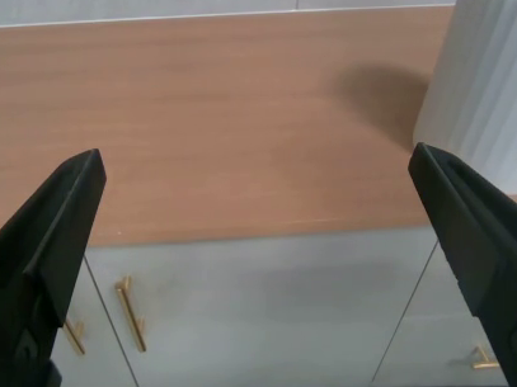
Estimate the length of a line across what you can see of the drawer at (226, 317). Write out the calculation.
True span ≈ 38.8 cm
Opposite edges: (115, 324), (404, 306)
Apparent span = √((404 − 115)² + (324 − 306)²) = 290 px
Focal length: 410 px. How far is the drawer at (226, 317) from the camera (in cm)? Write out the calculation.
Distance from the camera = focal length × true span / apparent span = 410 × 38.8 / 290 = 54.9 cm
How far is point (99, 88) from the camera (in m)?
0.599
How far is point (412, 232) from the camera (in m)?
0.437
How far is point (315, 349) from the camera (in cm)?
62.8
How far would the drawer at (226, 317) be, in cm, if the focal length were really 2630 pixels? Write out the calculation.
Distance from the camera = focal length × true span / apparent span = 2630 × 38.8 / 290 = 351.9 cm
